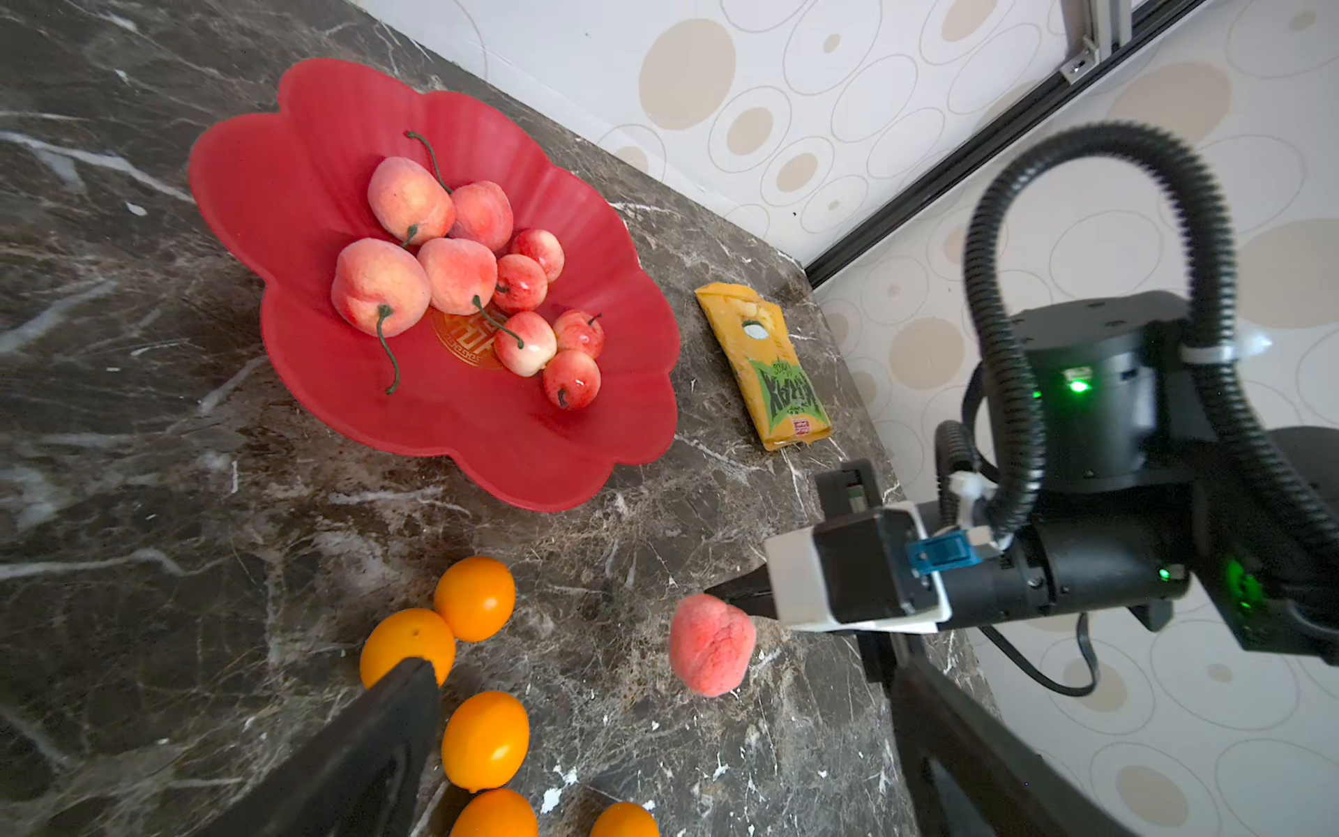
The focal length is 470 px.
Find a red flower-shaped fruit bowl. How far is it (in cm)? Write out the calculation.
Pixel: (281, 169)
Edges: (310, 60), (574, 506)
Size in pixels = √((574 - 310)² + (506 - 60)²) = 518 px
Actual size ≈ 24.0 cm
Depth = focal length × actual size / size in pixels = 470 × 24.0 / 518 = 21.8 cm
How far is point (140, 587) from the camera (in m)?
0.16
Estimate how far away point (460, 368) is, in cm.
27.0
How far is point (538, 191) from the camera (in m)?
0.33
